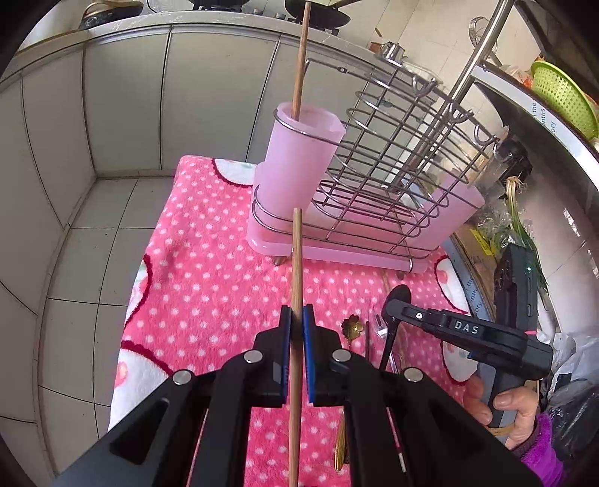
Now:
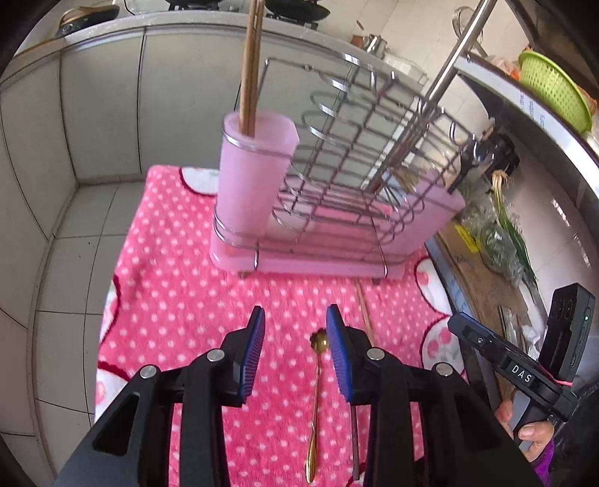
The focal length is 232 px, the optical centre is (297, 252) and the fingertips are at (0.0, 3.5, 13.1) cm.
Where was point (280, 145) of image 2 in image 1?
[329, 133]
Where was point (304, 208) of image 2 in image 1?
[341, 197]
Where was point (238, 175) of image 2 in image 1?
[286, 159]
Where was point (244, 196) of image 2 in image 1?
[289, 181]
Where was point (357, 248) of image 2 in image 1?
[386, 241]
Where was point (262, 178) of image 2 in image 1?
[309, 162]
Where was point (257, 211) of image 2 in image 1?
[299, 196]
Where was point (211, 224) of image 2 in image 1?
[247, 211]
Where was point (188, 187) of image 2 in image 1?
[222, 177]
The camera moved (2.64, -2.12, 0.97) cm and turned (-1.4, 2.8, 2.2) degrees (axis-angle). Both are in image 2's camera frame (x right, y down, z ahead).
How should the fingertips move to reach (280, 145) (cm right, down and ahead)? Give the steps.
In image 1: (329, 133)
Lens distortion: too large to triangulate
Estimated depth ≈ 15.4 cm
Right of the camera ≈ -1.2 cm
Down from the camera ≈ -7.7 cm
From the fingertips = (right, down, depth) − fingertips = (-1.2, -7.7, 15.4) − (0.0, 3.5, 13.1) = (-1.2, -11.2, 2.3) cm
Would the fingertips close on that exact spot? no
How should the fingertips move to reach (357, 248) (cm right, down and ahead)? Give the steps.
In image 1: (386, 241)
Lens distortion: too large to triangulate
Estimated depth ≈ 29.8 cm
Right of the camera ≈ 7.9 cm
Down from the camera ≈ -0.5 cm
From the fingertips = (right, down, depth) − fingertips = (7.9, -0.5, 29.8) − (0.0, 3.5, 13.1) = (7.9, -4.0, 16.7) cm
Would the fingertips close on that exact spot? no
